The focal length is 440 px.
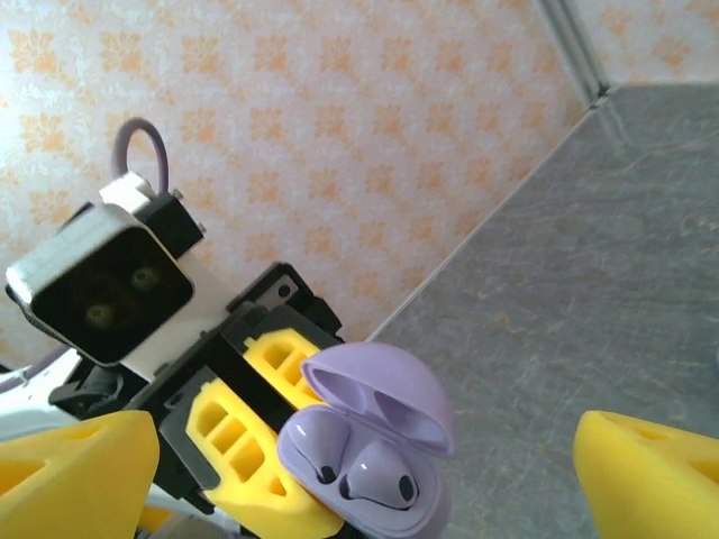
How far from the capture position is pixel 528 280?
1.923 feet

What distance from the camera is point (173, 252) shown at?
0.167m

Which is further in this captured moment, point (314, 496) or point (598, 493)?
point (314, 496)

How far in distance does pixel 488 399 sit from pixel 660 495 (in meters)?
0.467

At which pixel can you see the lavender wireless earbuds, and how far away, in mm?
(376, 485), 101 mm

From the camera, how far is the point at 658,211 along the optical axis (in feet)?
1.700

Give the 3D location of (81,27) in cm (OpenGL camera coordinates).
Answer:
(-34.6, 29.2, -53.2)

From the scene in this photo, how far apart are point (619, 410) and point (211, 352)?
392 mm

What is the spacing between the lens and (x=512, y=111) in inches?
30.32

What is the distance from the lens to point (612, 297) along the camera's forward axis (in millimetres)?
487

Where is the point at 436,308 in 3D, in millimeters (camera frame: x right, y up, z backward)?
(111, -65, -672)

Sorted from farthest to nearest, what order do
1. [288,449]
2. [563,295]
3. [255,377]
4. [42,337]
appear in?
1. [42,337]
2. [563,295]
3. [255,377]
4. [288,449]

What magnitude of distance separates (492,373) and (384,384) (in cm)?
45.8

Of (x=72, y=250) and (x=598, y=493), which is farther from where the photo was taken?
(x=72, y=250)

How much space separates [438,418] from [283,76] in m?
0.624

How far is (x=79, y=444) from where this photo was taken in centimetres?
7.5

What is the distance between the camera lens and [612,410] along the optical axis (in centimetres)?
41.1

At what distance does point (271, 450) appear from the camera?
132mm
